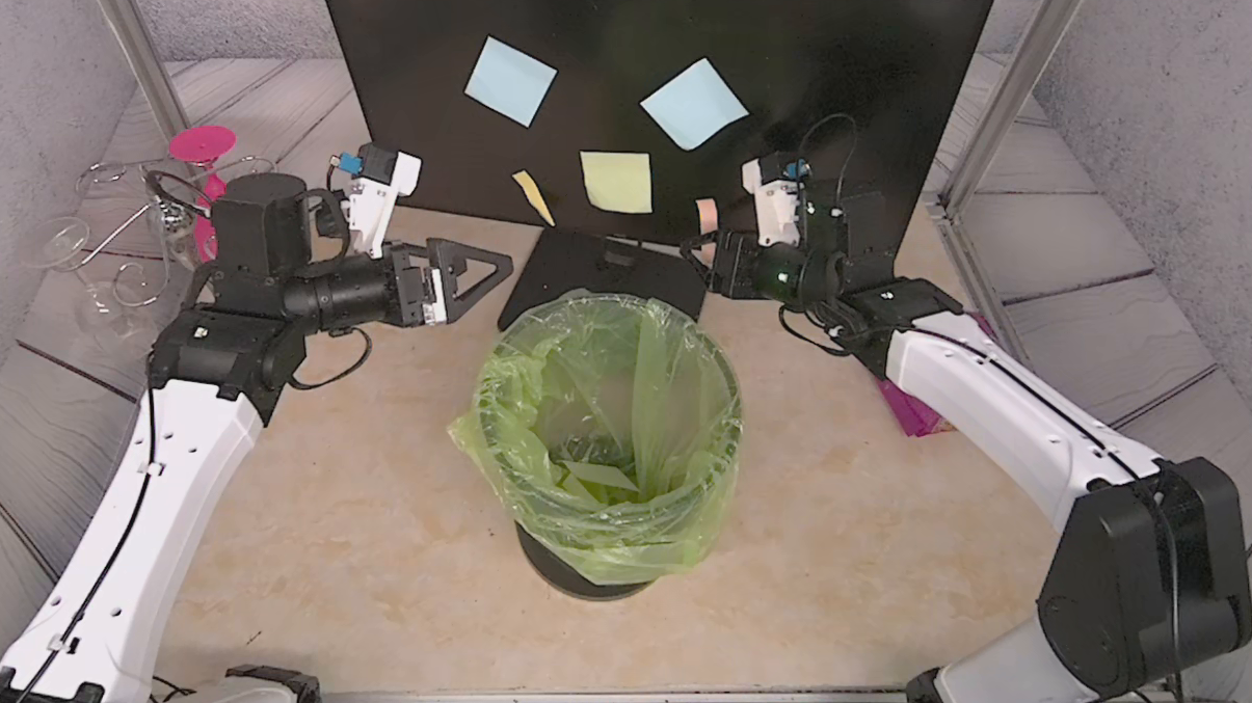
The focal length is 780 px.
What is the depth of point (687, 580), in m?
0.859
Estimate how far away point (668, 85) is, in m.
0.751
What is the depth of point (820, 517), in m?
0.907
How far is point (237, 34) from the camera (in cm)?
105.2
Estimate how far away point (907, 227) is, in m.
0.817
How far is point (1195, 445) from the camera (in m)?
0.820
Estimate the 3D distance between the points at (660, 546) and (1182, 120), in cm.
72.3
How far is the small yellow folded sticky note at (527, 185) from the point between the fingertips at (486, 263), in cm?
25.0
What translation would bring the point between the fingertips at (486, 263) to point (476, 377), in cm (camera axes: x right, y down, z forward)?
-1.2, 10.5, 3.2
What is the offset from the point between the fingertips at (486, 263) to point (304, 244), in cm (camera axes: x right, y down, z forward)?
-12.6, -1.5, -11.3
